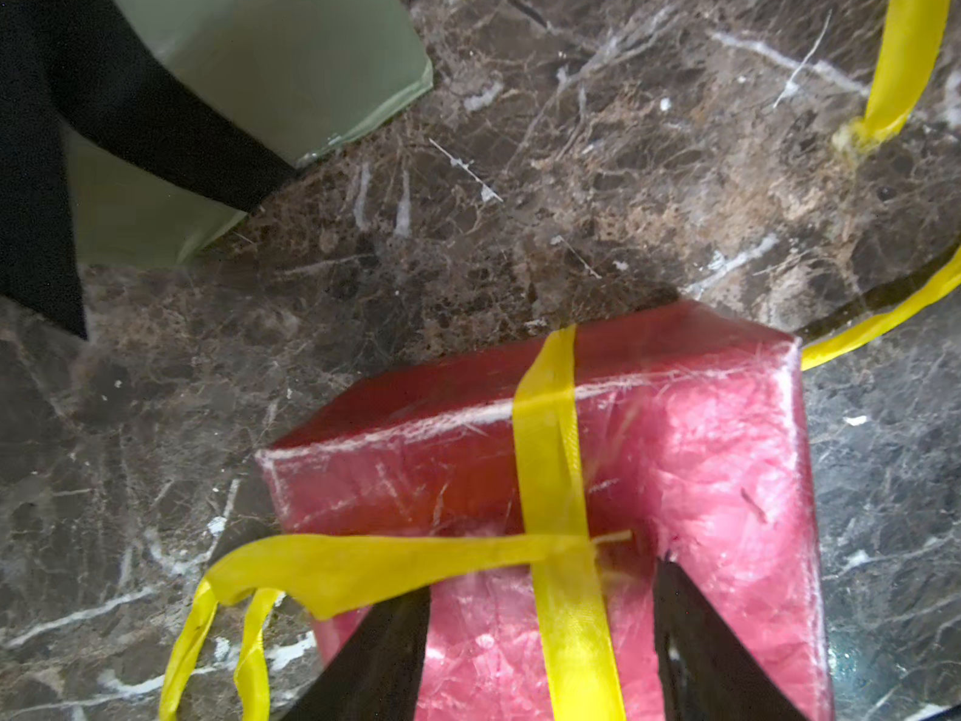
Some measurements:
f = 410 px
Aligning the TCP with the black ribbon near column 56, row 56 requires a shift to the left.
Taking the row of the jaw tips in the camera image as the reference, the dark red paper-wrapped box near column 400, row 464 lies above it.
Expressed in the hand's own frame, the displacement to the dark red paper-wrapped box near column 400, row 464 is 32mm to the left, 24mm up and 12mm forward.
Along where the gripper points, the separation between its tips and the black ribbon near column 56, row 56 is 42mm.
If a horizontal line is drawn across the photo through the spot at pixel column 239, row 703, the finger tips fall above it.
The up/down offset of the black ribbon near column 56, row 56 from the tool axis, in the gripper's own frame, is 102mm up.
